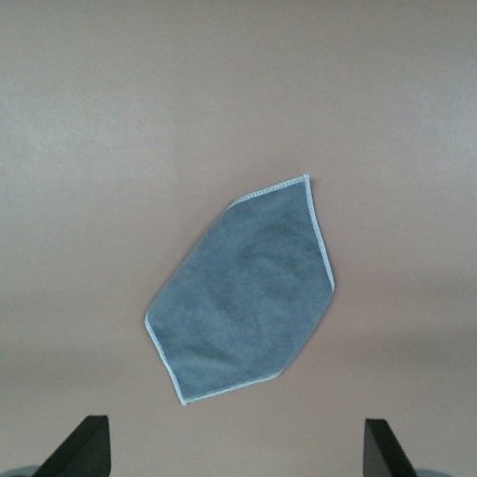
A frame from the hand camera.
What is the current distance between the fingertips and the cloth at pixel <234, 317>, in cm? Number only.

38.7

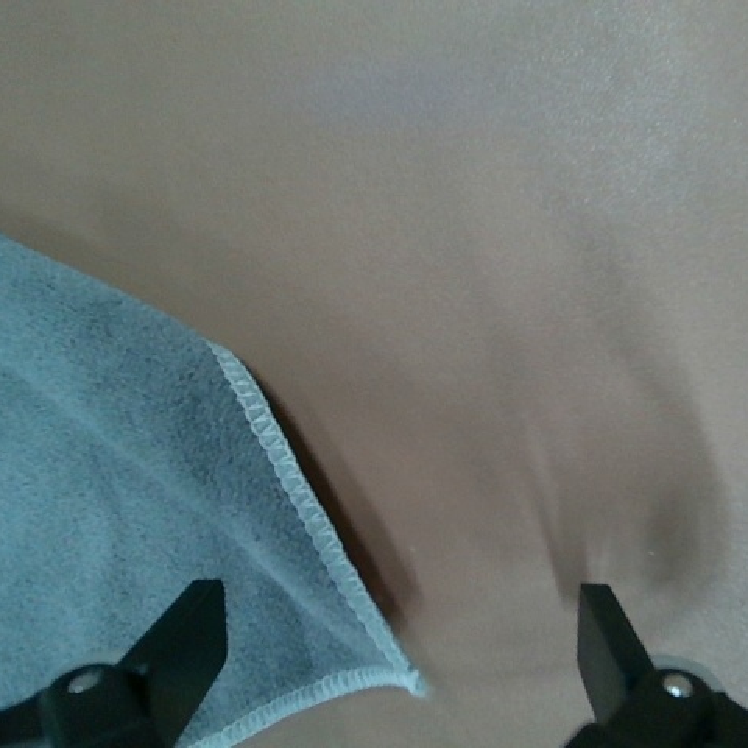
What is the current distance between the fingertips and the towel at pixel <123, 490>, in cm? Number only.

9.7

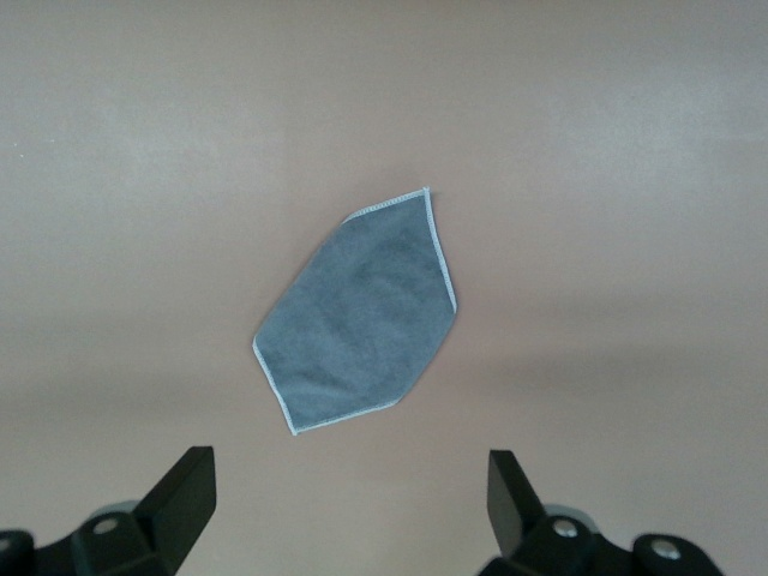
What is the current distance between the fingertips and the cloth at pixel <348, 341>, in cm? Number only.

38.7

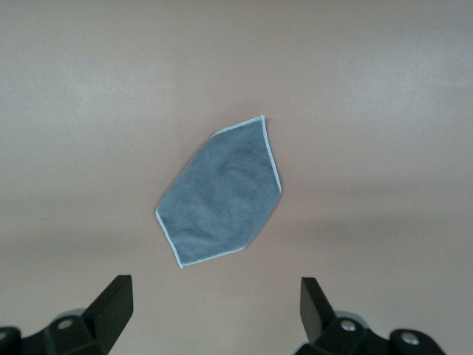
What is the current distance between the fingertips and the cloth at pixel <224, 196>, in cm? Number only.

38.3

